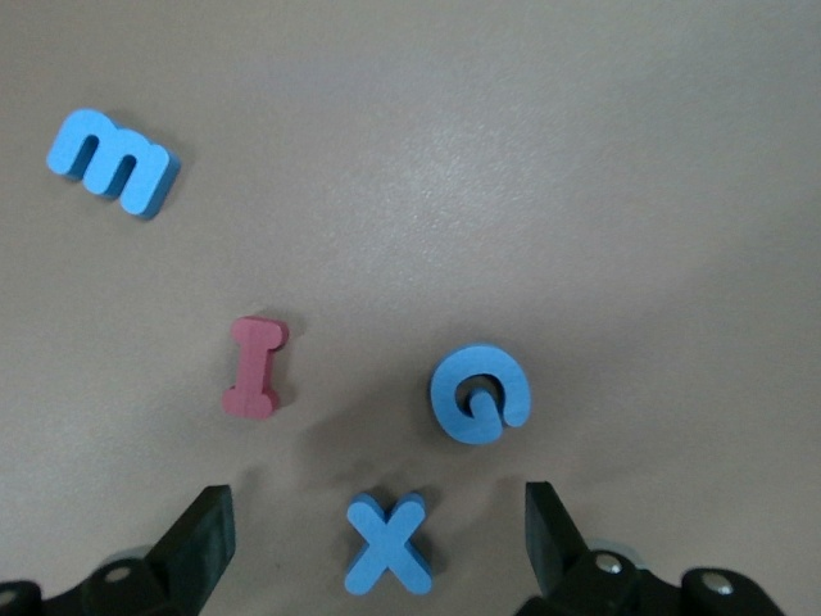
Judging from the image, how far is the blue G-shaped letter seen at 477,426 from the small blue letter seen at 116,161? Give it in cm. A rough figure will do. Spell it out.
Fourteen centimetres

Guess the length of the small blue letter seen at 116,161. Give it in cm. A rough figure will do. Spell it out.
Four centimetres

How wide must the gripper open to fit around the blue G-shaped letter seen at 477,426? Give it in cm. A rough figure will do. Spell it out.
Three centimetres

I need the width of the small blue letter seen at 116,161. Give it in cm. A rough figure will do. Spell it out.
Two centimetres

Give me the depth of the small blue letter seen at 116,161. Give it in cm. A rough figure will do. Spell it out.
Sixteen centimetres

